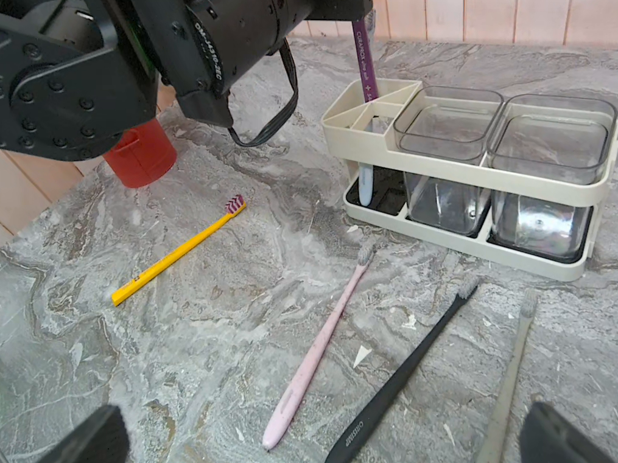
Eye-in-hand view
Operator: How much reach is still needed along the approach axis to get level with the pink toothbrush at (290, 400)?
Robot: In the gripper's forward direction, the gap from the tips to the pink toothbrush at (290, 400) measures 16.1 cm.
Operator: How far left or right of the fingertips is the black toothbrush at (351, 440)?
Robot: In the left-right direction, the black toothbrush at (351, 440) is displaced from the claw by 1.7 cm right.
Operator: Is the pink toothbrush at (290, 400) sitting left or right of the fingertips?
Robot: In this image, the pink toothbrush at (290, 400) sits on the gripper's left.
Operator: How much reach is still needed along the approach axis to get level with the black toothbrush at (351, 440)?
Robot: Along the tool axis, the black toothbrush at (351, 440) sits beyond the tool tip by 12.8 cm.
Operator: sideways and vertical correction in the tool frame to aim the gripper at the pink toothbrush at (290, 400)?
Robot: The in-plane displacement from the gripper axis to the pink toothbrush at (290, 400) amounts to 3.0 cm left and 19.4 cm down.
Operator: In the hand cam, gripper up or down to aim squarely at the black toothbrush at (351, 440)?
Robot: Judging by the wrist camera, the tool tip reaches alignment with the black toothbrush at (351, 440) by moving down.
